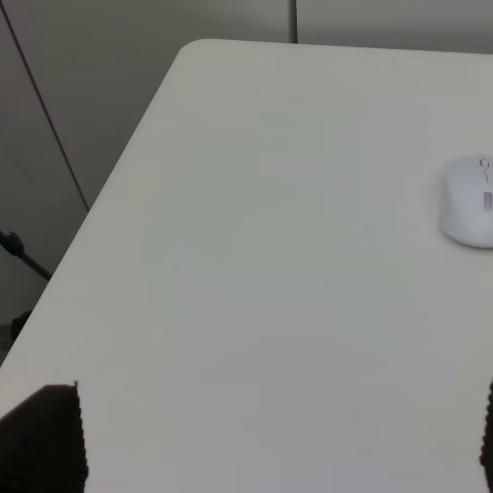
- In the approach direction, what's the distance between the fingertips and the mouse at 484,200? Give it in centimeters.
- 31.7 centimeters
- Checking alignment with the mouse at 484,200: does the arm go left or right?
- Right
